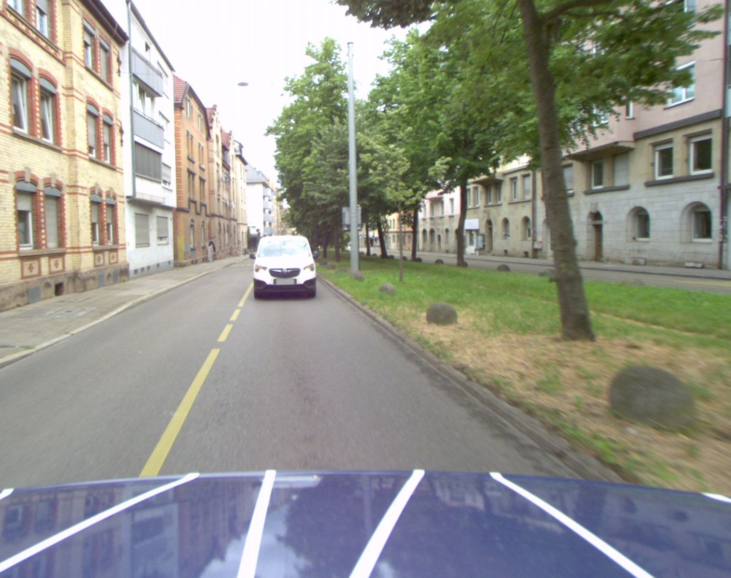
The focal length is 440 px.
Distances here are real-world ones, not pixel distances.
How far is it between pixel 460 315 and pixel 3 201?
35.2 ft

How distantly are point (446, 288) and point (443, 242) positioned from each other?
1662 inches

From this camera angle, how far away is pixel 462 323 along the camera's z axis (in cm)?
806

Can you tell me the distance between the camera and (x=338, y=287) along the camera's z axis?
14222 mm

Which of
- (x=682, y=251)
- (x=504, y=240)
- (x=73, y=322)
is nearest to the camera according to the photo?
(x=73, y=322)

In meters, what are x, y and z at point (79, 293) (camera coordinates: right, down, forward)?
(-9.23, 0.20, 12.56)

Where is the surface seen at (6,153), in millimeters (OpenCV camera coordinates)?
(-8842, -3310, 8971)

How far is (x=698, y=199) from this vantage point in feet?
74.7

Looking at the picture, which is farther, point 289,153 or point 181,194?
point 181,194

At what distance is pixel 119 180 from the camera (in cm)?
1577

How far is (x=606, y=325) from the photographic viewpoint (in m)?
7.97

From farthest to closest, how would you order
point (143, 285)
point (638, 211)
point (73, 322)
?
point (638, 211)
point (143, 285)
point (73, 322)

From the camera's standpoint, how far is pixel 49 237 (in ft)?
37.2

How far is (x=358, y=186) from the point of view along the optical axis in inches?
730

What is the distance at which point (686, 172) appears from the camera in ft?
76.1

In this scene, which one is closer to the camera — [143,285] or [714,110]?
[143,285]

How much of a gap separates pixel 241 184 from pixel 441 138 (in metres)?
47.6

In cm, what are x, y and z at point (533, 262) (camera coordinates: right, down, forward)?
(1007, -183, 3065)

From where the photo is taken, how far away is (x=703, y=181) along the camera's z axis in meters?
22.4

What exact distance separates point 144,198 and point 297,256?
9356 millimetres

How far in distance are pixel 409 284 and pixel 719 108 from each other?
17548mm

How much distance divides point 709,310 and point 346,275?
10332 millimetres
